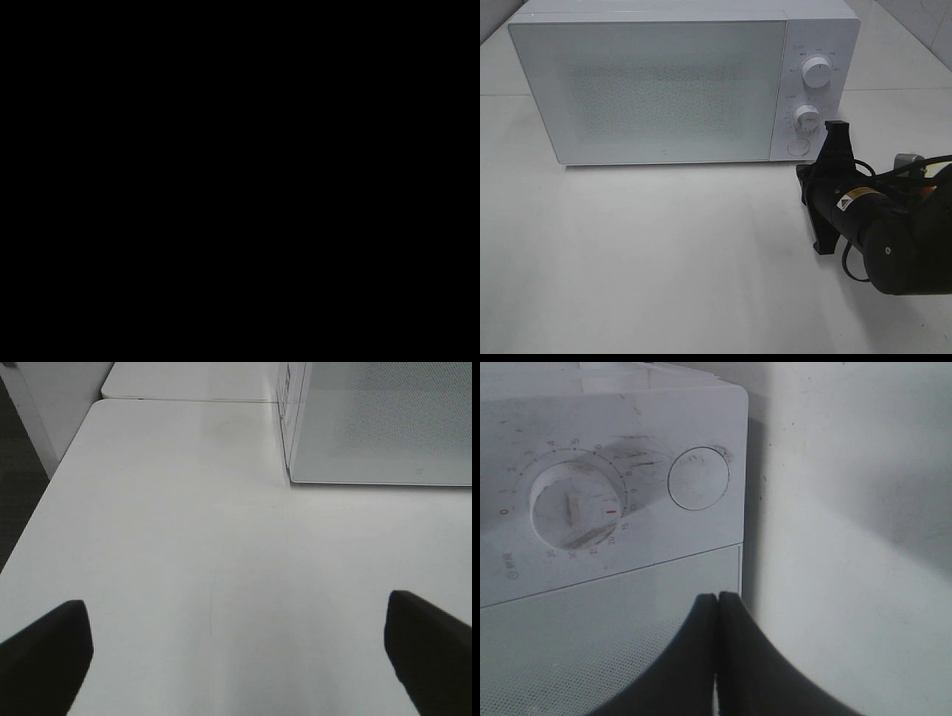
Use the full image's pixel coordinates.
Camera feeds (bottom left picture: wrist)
Prompt: I need to point straight at the microwave seen at (383, 428). How much left/right, how much up/down?
A) right: 19.4 centimeters and up: 1.9 centimeters
B) left: 19.4 centimeters and up: 1.9 centimeters
Response: A) right: 19.4 centimeters and up: 1.9 centimeters

Prompt: What forward distance along the approach axis separates the fingertips from the microwave seen at (383, 428)?
A) 37.2 centimeters
B) 54.9 centimeters
C) 80.9 centimeters
Response: A) 37.2 centimeters

